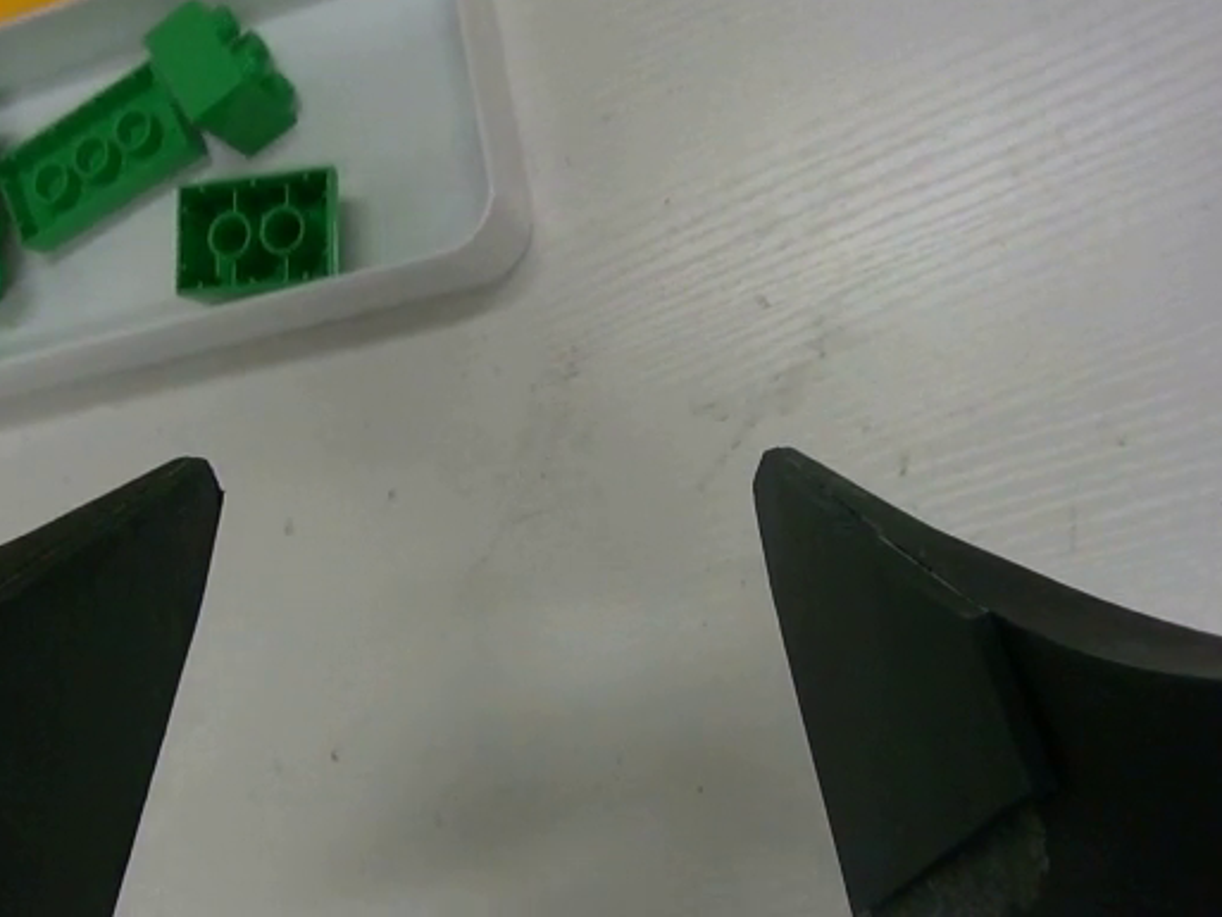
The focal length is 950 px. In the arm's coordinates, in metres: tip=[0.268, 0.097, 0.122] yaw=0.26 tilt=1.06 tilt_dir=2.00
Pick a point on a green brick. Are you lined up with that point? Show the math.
Green brick: at (256, 236)
Going straight down, the gripper lands at: (612, 485)
Gap right in the picture ≈ -0.091 m
Gap up in the picture ≈ 0.068 m
Picture right, in the arm's axes = (cos(yaw), sin(yaw)) = (cos(0.26), sin(0.26)) = (0.966, 0.257)
Picture up, in the arm's axes = (-sin(yaw), cos(yaw)) = (-0.257, 0.966)
Move = gap right * picture right + gap up * picture up = -0.091 * (0.966, 0.257) + 0.068 * (-0.257, 0.966) = (-0.105, 0.042) m
Target = tip + move = (0.268, 0.097) + (-0.105, 0.042) = (0.163, 0.139) m
Length of the move = sqrt((-0.105)^2 + 0.042^2) = 0.113 m
Lined up (within 0.02 m)? 0.113 >= 0.02, so no
